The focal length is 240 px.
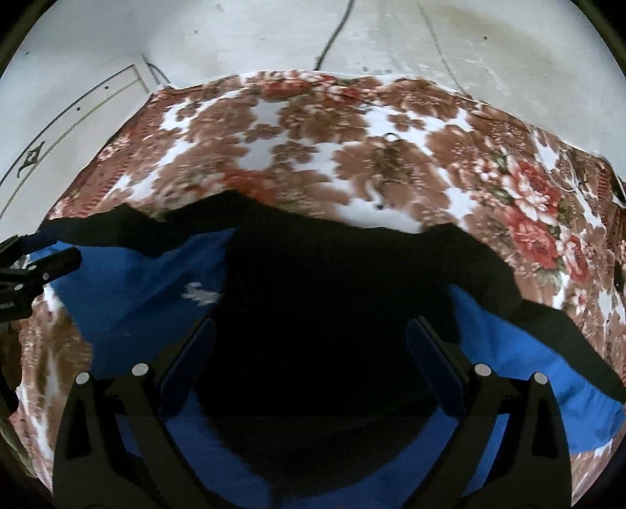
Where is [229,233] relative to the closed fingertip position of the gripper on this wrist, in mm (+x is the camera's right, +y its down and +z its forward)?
(-108, -62, 162)

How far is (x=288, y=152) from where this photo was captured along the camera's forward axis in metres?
0.416

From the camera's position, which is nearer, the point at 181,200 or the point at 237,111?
the point at 181,200

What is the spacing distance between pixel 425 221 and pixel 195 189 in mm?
376

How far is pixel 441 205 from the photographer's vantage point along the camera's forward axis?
0.337 metres

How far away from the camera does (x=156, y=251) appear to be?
29.3 cm

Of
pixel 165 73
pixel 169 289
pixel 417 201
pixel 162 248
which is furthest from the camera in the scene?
pixel 165 73

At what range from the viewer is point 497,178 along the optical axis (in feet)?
1.216

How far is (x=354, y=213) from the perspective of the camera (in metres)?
0.330

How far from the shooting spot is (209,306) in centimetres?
25.3

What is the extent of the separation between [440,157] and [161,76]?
107.9cm

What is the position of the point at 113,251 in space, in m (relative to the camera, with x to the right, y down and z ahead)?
(-0.311, -0.005, 0.280)

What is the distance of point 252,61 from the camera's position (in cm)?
56.3

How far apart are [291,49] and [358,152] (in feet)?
1.443

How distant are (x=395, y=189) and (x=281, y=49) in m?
0.572

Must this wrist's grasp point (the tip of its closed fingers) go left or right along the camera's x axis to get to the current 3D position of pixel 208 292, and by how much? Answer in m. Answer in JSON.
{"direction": "left", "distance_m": 0.124}

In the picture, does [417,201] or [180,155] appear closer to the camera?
[417,201]

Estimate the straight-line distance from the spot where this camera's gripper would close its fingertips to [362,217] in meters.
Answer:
0.226

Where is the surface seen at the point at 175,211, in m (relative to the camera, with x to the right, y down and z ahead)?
(-0.212, -0.065, 0.322)

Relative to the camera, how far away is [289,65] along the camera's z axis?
0.556 metres

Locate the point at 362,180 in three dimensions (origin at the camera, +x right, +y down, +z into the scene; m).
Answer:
(0.081, -0.119, 0.371)

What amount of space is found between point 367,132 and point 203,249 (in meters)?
0.389

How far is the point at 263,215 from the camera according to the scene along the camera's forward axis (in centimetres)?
29.5

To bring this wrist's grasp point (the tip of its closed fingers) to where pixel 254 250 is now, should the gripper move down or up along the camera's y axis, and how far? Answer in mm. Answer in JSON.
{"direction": "up", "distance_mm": 41}

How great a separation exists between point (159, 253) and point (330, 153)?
13.19 inches

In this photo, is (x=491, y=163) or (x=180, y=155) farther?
(x=180, y=155)

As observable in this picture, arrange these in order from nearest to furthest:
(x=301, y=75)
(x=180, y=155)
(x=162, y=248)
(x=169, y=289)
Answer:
(x=169, y=289)
(x=162, y=248)
(x=180, y=155)
(x=301, y=75)
